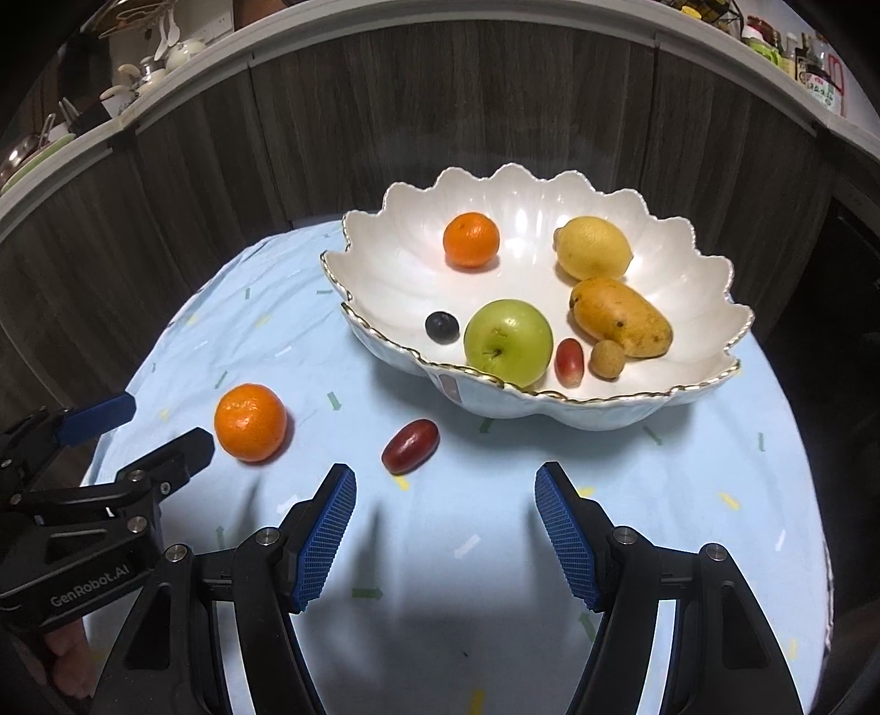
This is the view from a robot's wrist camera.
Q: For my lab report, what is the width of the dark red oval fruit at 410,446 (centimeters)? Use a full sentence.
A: To grasp the dark red oval fruit at 410,446, the gripper must open about 2.1 cm.
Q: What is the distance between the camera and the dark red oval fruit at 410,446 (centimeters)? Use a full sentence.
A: Looking through the camera, the dark red oval fruit at 410,446 is about 16.6 cm away.
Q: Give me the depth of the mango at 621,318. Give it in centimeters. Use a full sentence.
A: The mango at 621,318 has a depth from the camera of 18.4 cm.
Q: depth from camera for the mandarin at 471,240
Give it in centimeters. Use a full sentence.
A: In camera coordinates, the mandarin at 471,240 has a depth of 24.8 cm.
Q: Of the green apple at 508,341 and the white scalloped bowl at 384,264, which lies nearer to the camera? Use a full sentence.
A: Weighing the green apple at 508,341 against the white scalloped bowl at 384,264 for camera distance, the nearer is the green apple.
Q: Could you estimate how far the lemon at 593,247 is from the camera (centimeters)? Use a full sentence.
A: The depth of the lemon at 593,247 is 22.0 cm.
